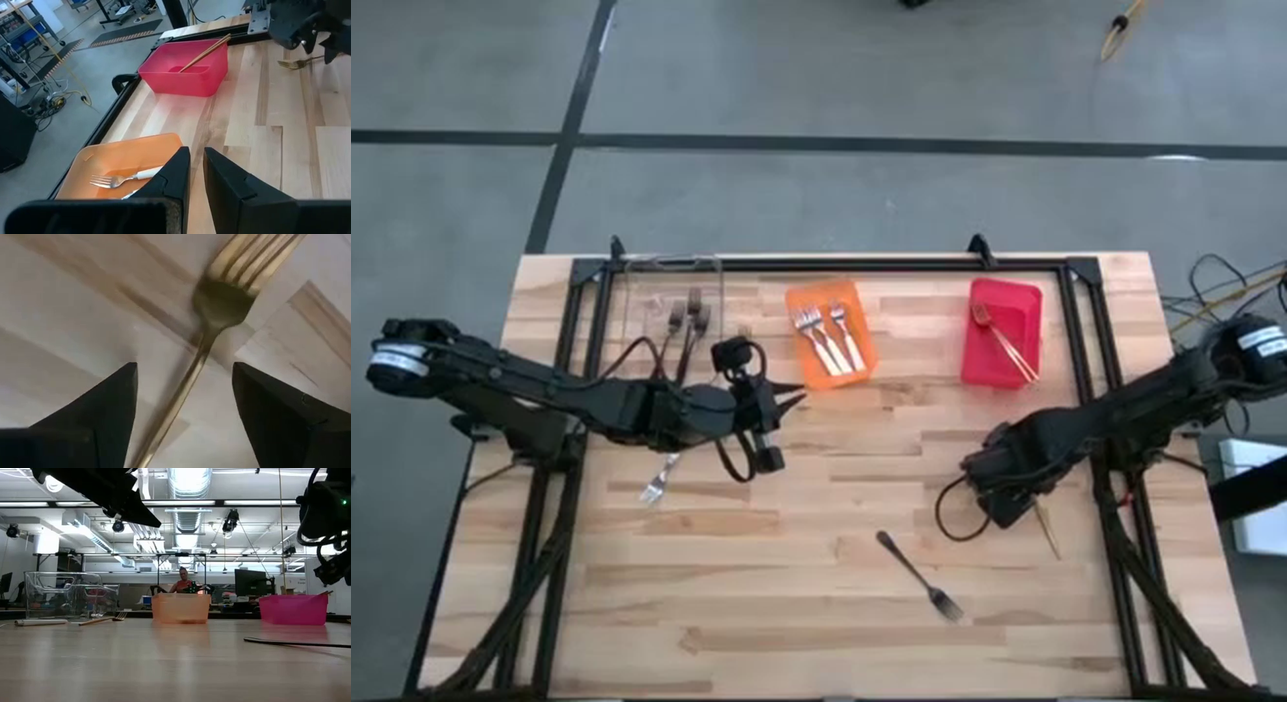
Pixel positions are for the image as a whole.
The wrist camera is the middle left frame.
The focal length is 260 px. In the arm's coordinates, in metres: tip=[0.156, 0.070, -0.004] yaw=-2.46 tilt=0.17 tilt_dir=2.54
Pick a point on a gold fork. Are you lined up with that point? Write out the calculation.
Gold fork: pixel (220, 303)
Spot straight below the gripper: (190, 365)
Gap right in the image ≈ 0.010 m
Gap up in the image ≈ 0.029 m
Image right, in the arm's axes = (cos(yaw), sin(yaw)) = (cos(-2.46), sin(-2.46)) = (-0.777, -0.630)
Image up, in the arm's axes = (-sin(yaw), cos(yaw)) = (0.630, -0.777)
Move = gap right × image right + gap up × image up = 0.010 × (-0.777, -0.630) + 0.029 × (0.630, -0.777) = (0.011, -0.029) m
New position = tip + move = (0.156, 0.070) + (0.011, -0.029) = (0.167, 0.041) m
Distance to move = √(0.011² + (-0.029)²) = 0.031 m
Lined up (within 0.02 m)? 0.031 ≥ 0.02, so no
